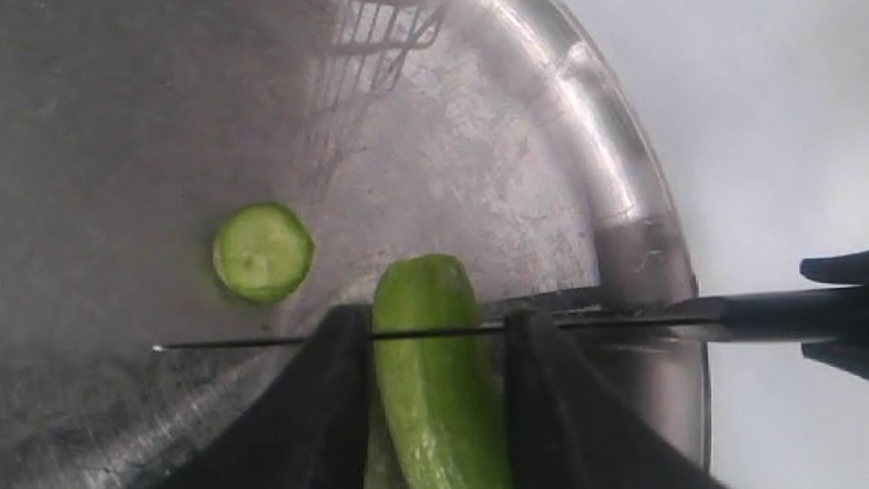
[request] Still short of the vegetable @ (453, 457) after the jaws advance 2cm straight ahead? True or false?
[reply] false
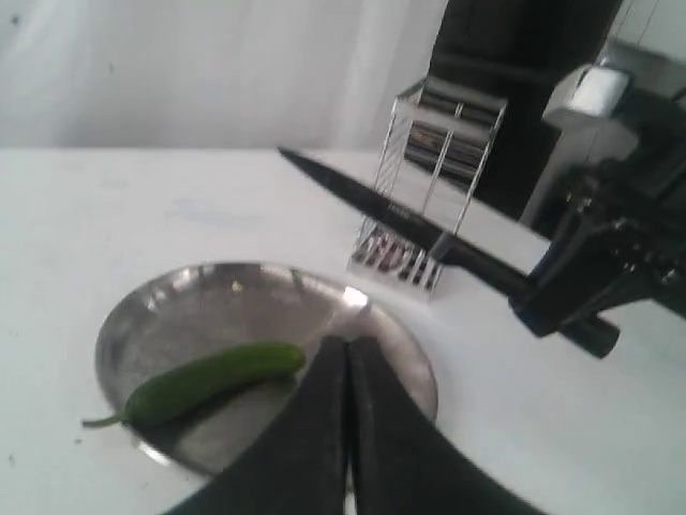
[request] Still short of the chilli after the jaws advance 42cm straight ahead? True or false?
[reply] false
